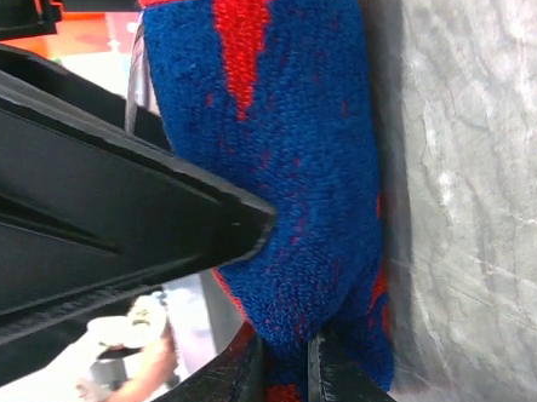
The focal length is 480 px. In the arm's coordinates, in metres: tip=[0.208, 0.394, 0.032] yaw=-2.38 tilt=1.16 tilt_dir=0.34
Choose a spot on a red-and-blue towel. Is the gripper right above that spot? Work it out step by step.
Red-and-blue towel: pixel (257, 56)
Spot straight below the gripper: (356, 304)
Gap right in the picture ~ 0.012 m, ignoring height (the point only appears left of the landing spot because of the viewpoint)
Gap up in the picture ~ 0.077 m
Picture right, in the arm's axes = (cos(yaw), sin(yaw)) = (cos(-2.38), sin(-2.38)) = (-0.724, -0.690)
Picture up, in the arm's axes = (-sin(yaw), cos(yaw)) = (0.690, -0.724)
Move = gap right * picture right + gap up * picture up = 0.012 * (-0.724, -0.690) + 0.077 * (0.690, -0.724) = (0.044, -0.064) m
Goal = tip + move = (0.208, 0.394) + (0.044, -0.064) = (0.252, 0.330) m
Distance to move = sqrt(0.044**2 + (-0.064)**2) = 0.078 m
Lined up (within 0.02 m)? 0.078 >= 0.02, so no
